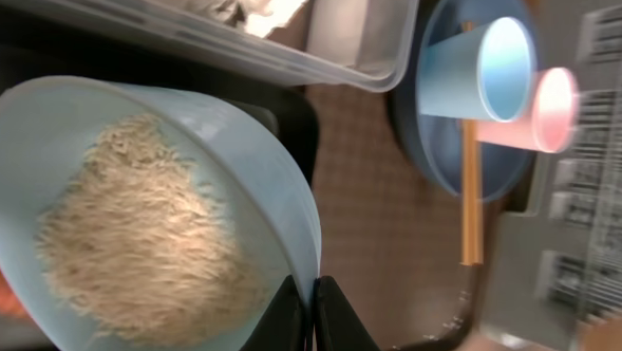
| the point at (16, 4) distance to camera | 14.3 cm |
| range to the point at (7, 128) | 9.9 cm |
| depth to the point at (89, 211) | 12.2 cm |
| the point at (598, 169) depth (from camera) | 38.2 cm |
